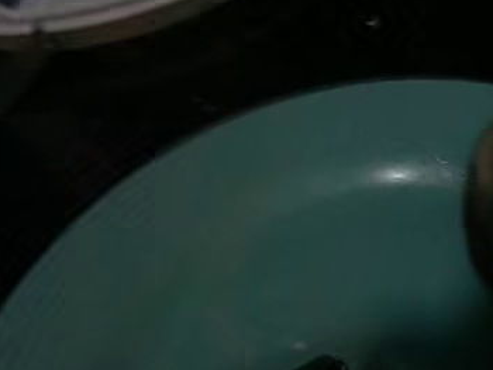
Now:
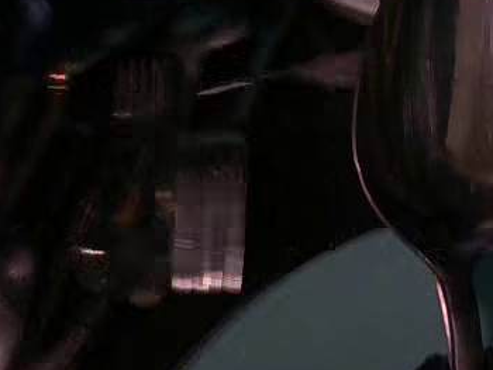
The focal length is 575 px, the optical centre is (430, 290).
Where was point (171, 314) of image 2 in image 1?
out of view
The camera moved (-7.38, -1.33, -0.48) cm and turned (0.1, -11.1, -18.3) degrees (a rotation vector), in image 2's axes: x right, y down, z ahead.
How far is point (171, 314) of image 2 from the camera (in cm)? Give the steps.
Same point in image 1: out of view, so can't triangulate
Depth by eye ≈ 18.2 cm
